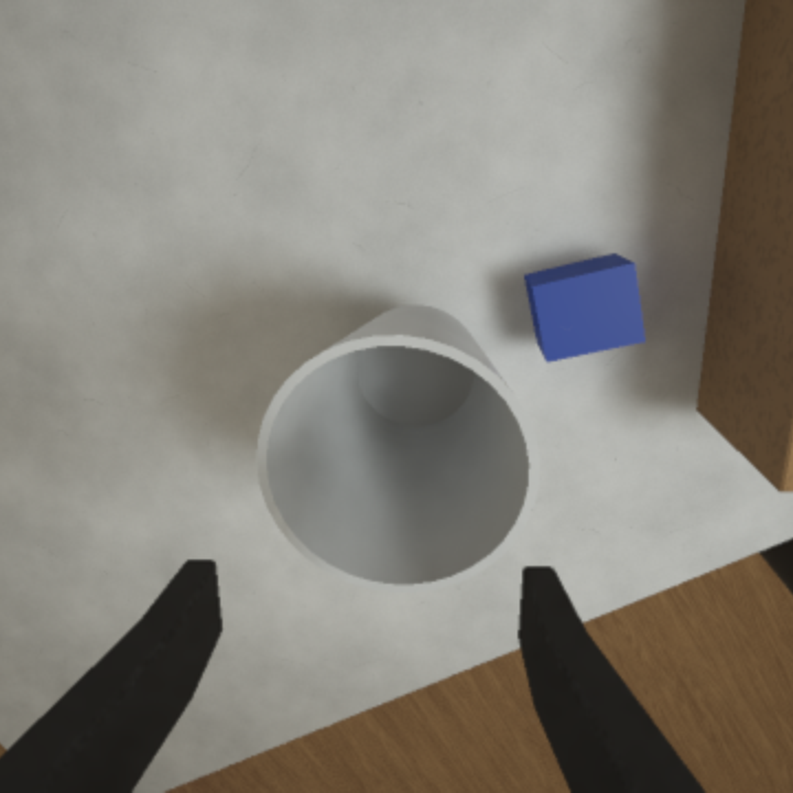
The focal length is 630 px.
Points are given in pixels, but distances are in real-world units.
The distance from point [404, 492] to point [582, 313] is 96 mm.
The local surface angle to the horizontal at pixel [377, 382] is 0 deg.
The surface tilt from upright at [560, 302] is 90 deg.
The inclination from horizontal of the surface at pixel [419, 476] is 83 deg.
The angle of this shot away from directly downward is 20 deg.
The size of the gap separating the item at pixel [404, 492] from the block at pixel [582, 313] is 21 mm.
